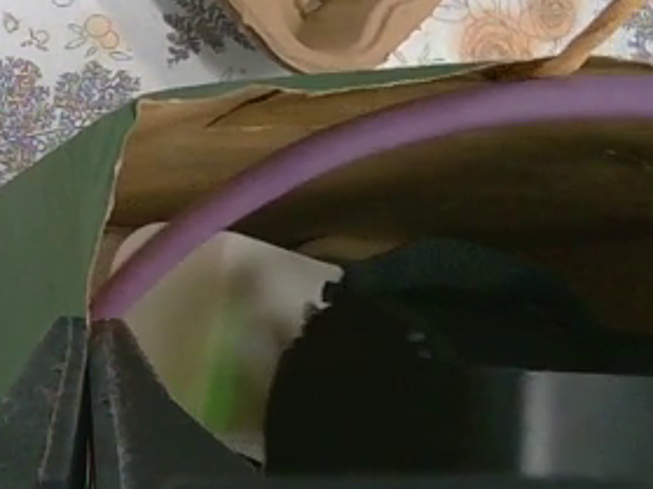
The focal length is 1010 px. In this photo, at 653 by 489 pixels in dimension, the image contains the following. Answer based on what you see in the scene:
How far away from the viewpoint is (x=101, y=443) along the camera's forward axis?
3.81 inches

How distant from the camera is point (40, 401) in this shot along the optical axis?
0.338 feet

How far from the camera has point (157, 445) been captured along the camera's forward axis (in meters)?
0.09

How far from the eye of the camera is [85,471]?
0.09m

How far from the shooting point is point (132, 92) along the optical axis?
1.364 ft

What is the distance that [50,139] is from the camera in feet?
1.31

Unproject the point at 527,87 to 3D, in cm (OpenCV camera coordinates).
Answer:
(3.3, -2.7, 18.0)

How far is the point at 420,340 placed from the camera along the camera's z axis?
0.19 metres

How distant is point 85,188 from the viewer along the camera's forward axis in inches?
6.38

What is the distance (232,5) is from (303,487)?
368 millimetres

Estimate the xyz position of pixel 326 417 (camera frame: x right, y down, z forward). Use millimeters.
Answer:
(-1, 34, 206)

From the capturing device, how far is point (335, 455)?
7.96 inches

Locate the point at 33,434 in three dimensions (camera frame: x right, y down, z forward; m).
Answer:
(-0.028, 0.018, 0.093)
